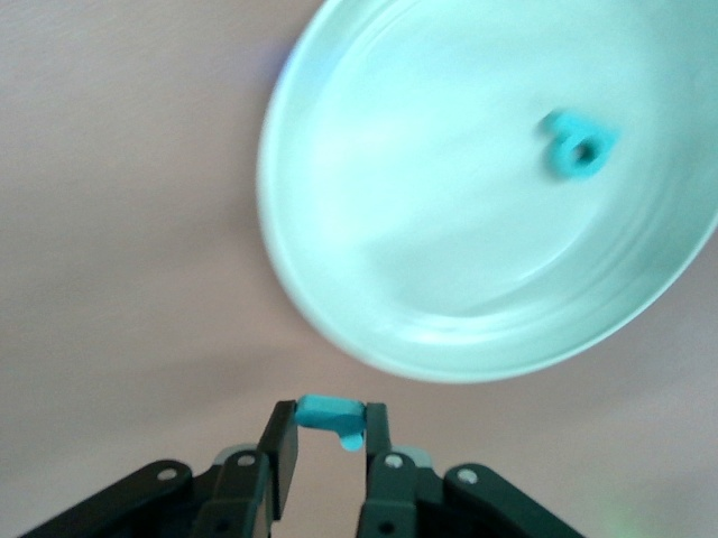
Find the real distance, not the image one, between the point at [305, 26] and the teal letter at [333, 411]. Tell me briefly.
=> Around 14.2 cm.
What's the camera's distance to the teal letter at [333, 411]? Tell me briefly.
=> The teal letter at [333, 411] sits about 14.7 cm away.
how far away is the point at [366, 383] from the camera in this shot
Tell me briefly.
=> 25.5 cm from the camera.
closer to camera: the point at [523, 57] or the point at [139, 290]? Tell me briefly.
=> The point at [523, 57], I think.
